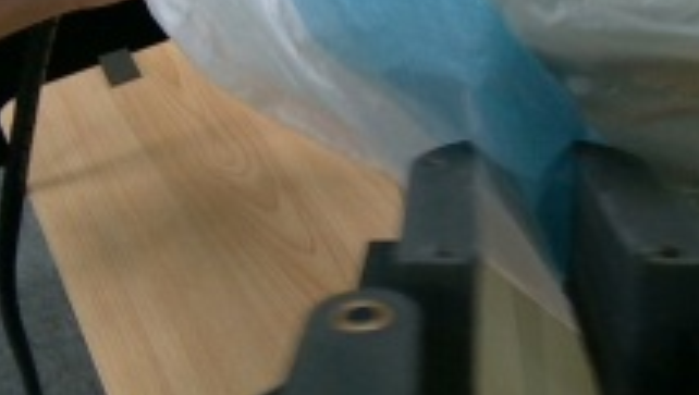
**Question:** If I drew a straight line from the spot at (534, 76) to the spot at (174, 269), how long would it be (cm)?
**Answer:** 27.9 centimeters.

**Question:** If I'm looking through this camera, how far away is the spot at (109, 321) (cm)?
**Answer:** 33.1 centimeters.

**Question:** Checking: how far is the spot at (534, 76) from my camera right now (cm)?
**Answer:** 9.3 centimeters.

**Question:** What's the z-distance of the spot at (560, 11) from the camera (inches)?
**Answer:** 3.8 inches.

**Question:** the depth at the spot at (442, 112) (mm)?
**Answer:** 98 millimeters.

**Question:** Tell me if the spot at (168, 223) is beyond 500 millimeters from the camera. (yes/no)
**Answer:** No.

